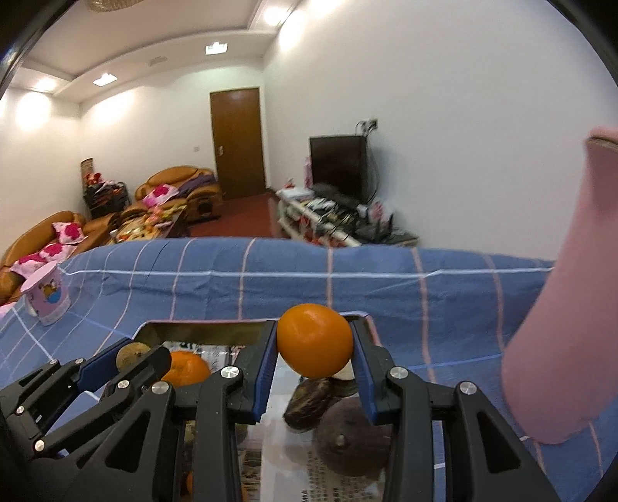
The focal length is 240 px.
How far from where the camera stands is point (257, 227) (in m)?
2.765

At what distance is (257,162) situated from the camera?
155.35 inches

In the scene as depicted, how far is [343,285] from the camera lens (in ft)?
0.710

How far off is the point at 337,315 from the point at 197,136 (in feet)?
14.303

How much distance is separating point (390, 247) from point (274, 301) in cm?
13.0

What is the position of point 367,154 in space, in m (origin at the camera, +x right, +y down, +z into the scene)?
(0.352, -0.697, 1.341)

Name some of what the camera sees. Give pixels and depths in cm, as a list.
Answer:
- smooth round orange (314, 340): 9.9 cm

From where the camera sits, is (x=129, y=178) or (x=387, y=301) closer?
(x=387, y=301)

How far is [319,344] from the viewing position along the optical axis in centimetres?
9.8

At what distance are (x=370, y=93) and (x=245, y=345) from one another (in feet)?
5.340

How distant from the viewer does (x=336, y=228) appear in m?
1.341

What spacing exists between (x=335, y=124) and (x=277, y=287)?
1926 mm

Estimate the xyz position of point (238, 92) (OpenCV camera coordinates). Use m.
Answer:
(-1.291, -3.047, 3.212)

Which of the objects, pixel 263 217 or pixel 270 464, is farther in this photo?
pixel 263 217

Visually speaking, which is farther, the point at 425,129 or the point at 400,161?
the point at 400,161

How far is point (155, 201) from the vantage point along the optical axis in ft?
8.730

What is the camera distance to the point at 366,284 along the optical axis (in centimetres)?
21.4

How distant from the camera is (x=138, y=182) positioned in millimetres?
3123
